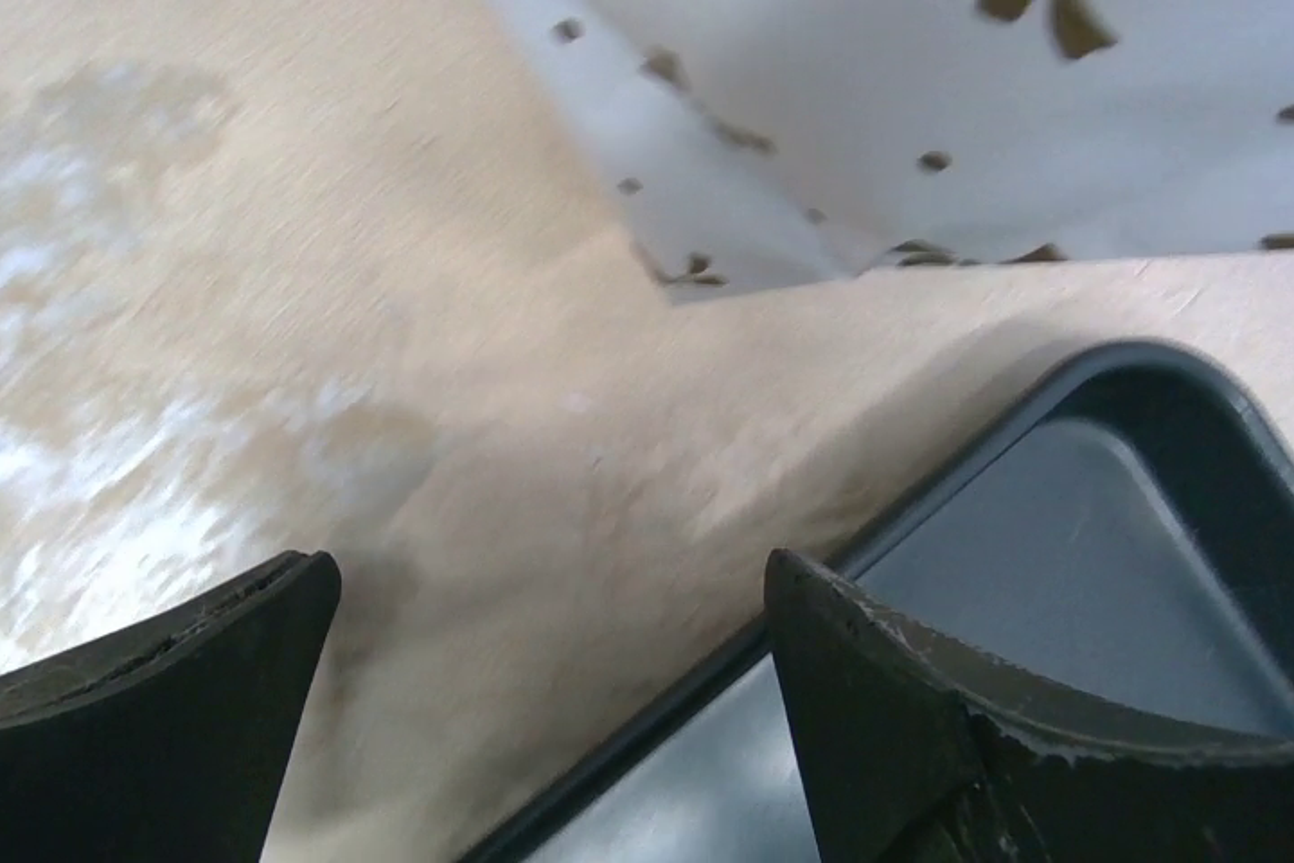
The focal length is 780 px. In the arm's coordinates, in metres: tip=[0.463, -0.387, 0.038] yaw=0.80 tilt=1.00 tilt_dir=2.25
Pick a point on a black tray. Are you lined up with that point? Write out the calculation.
Black tray: at (1124, 531)
Spot straight below the gripper: (530, 563)
Error right in the picture ≈ 0.153 m
Error up in the picture ≈ 0.008 m
Picture right, in the arm's axes = (cos(yaw), sin(yaw)) = (cos(0.80), sin(0.80)) = (0.697, 0.717)
Picture up, in the arm's axes = (-sin(yaw), cos(yaw)) = (-0.717, 0.697)
Move = error right · picture right + error up · picture up = 0.153 · (0.697, 0.717) + 0.008 · (-0.717, 0.697) = (0.101, 0.115) m
New position = tip + move = (0.463, -0.387) + (0.101, 0.115) = (0.564, -0.272) m
Length of the move = √(0.101² + 0.115²) = 0.153 m
Lined up (within 0.02 m)? 0.153 ≥ 0.02, so no
